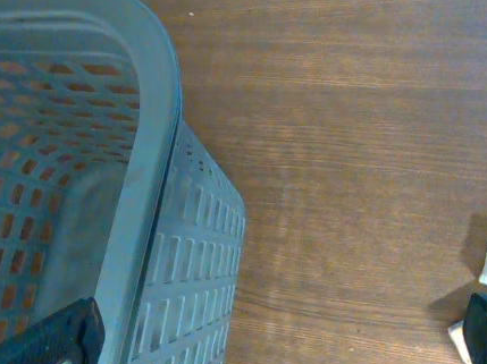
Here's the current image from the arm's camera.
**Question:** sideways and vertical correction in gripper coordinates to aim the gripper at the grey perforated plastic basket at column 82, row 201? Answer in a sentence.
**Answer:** In the gripper's frame, pointing the fingers straight at the grey perforated plastic basket at column 82, row 201 calls for a shift of 252 millimetres left and 144 millimetres down.

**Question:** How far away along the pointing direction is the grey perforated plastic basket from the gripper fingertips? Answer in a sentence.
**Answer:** The along-axis distance from the fingertips to the grey perforated plastic basket works out to 326 millimetres.

